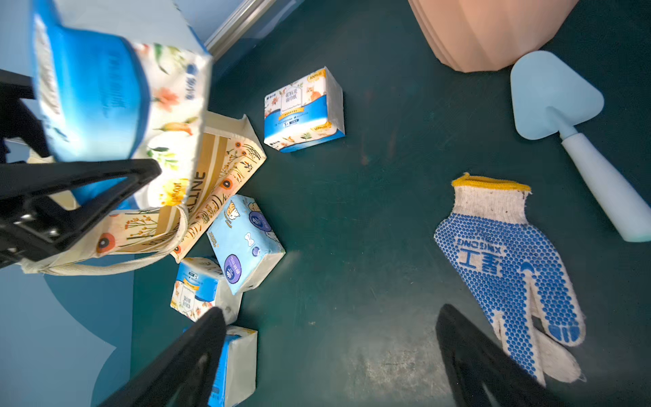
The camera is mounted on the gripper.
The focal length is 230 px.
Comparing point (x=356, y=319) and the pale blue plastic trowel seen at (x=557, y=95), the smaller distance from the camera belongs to the pale blue plastic trowel seen at (x=557, y=95).
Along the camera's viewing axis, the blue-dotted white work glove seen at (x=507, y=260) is 249 millimetres out.
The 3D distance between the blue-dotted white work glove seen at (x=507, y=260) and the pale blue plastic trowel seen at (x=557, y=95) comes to 179 millimetres.
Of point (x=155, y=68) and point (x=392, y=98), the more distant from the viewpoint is point (x=392, y=98).
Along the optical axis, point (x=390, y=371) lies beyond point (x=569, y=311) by 84 millimetres.
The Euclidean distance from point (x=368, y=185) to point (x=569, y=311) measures 245 millimetres.
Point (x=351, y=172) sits 376 millimetres from the camera.
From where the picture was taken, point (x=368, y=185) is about 357 millimetres away.
